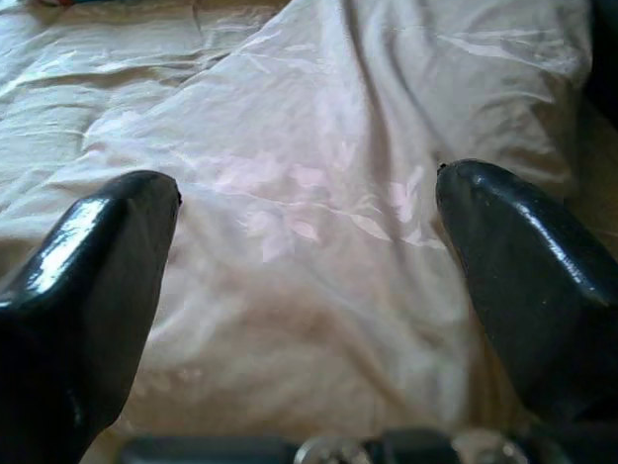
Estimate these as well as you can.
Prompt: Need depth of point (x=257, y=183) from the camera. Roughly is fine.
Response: Around 27 cm.

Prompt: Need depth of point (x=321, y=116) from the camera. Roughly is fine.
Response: Around 33 cm.

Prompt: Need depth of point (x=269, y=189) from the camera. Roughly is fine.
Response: Around 27 cm.

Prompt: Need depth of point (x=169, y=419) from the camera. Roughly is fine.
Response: Around 19 cm.

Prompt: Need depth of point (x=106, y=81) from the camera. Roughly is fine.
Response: Around 60 cm.

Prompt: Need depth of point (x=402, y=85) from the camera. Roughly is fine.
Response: Around 33 cm.

